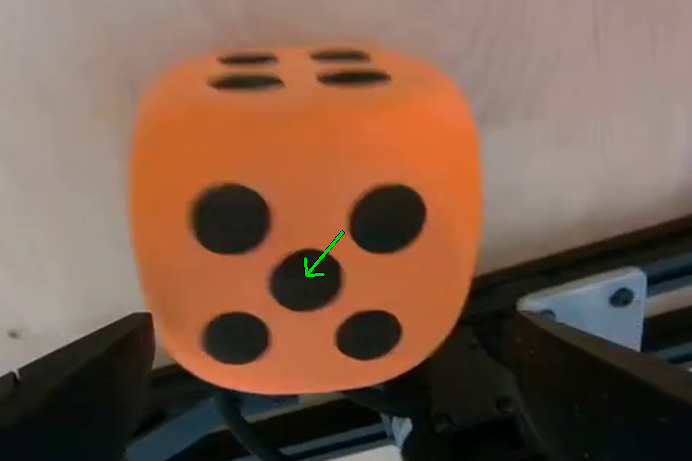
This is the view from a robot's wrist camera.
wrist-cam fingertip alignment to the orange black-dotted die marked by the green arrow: 0.5 cm to the left; 1.3 cm up
